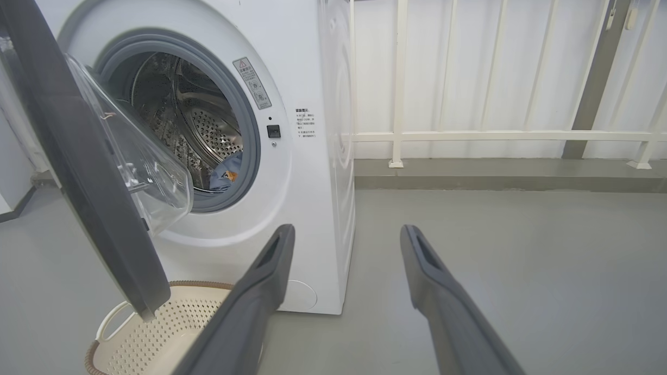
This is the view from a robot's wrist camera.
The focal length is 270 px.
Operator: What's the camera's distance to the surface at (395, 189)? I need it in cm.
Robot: 118.6 centimeters
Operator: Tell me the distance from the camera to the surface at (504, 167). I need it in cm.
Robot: 116.8 centimeters
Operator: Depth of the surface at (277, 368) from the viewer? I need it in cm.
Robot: 52.3 centimeters
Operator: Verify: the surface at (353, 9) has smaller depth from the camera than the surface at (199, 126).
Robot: no
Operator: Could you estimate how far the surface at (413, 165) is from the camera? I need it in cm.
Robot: 124.6 centimeters
